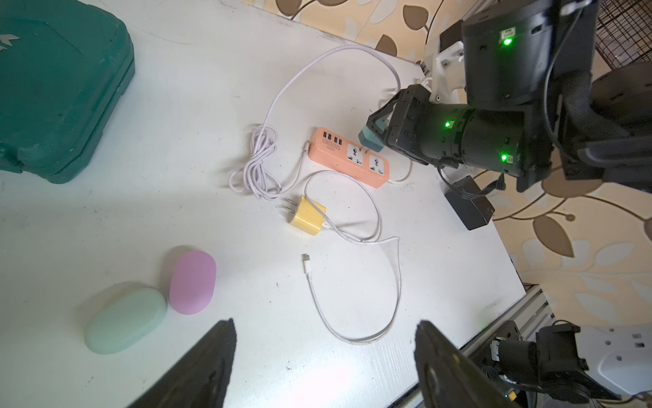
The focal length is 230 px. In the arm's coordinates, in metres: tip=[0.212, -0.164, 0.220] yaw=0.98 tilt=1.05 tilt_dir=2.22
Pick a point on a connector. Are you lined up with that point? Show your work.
Connector: at (306, 220)
Where the gripper would land if lowered straight down: (234, 333)
Offset right in the image ≈ 0.068 m
Offset up in the image ≈ 0.131 m
Image right, in the arm's axes = (cos(yaw), sin(yaw)) = (cos(0.98), sin(0.98)) = (0.557, 0.830)
Image up, in the arm's axes = (-sin(yaw), cos(yaw)) = (-0.830, 0.557)
Move = offset right × image right + offset up × image up = 0.068 × (0.557, 0.830) + 0.131 × (-0.830, 0.557) = (-0.071, 0.129) m
Target = tip + move = (0.212, -0.164) + (-0.071, 0.129) = (0.141, -0.035) m
Distance to move = √((-0.071)² + 0.129²) = 0.147 m
Lined up (within 0.02 m)? 0.147 ≥ 0.02, so no
